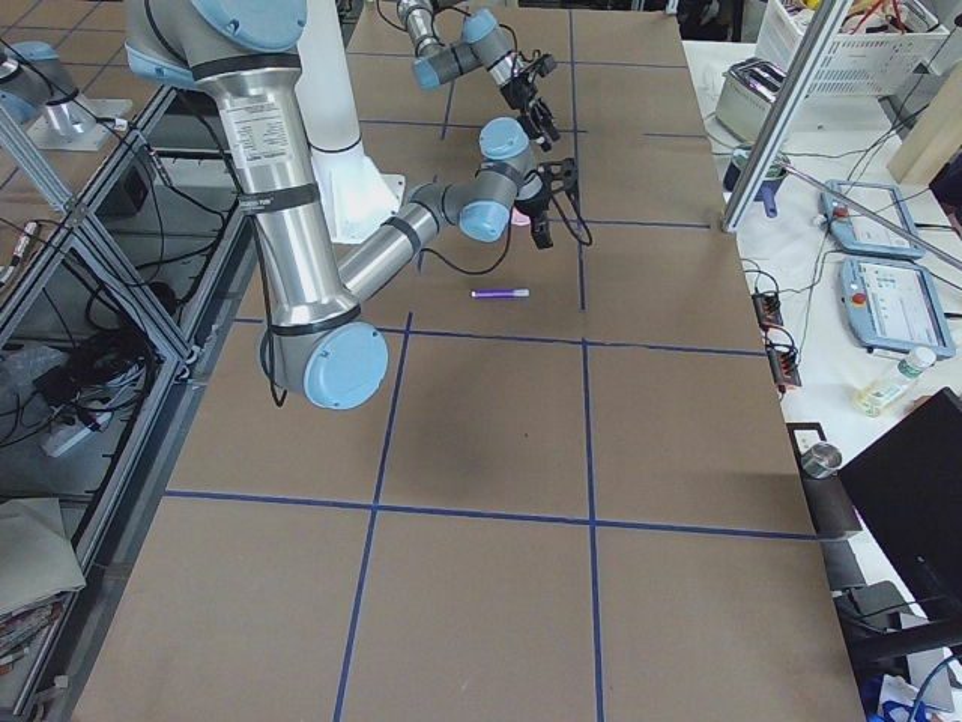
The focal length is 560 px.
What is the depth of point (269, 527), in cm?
100.4
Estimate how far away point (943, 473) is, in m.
0.784
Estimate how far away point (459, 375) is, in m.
1.188
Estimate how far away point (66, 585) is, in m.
1.583
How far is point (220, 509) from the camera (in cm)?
102.4
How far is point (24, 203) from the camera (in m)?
1.539
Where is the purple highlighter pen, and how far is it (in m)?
(510, 294), 1.314 m
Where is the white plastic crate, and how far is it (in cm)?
(875, 47), 184.3 cm
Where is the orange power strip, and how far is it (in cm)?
(768, 309), 137.5 cm
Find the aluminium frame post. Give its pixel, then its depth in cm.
(794, 103), 113.3 cm
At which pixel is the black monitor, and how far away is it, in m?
(907, 480), 0.849 m
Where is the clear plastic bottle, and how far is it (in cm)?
(875, 399), 121.0 cm
